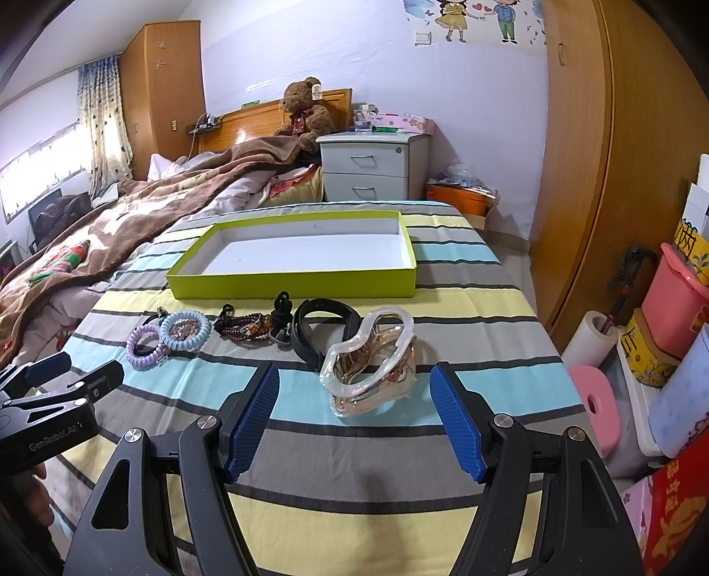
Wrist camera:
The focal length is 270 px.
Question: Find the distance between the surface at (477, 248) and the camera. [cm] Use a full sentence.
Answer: Seen from the camera, the surface at (477, 248) lies at a depth of 33.8 cm.

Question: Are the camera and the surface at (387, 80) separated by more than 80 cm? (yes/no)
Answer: yes

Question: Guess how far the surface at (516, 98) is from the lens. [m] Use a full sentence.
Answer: The estimated depth of the surface at (516, 98) from the camera is 0.906 m.

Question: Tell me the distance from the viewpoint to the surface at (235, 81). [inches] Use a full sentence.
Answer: The depth of the surface at (235, 81) is 58.1 in.

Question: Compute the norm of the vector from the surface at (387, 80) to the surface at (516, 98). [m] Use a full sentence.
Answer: The surface at (516, 98) lies at a distance from the surface at (387, 80) of about 0.700 m.

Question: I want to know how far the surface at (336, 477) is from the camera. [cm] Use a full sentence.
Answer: In this image, the depth of the surface at (336, 477) is roughly 13.6 cm.

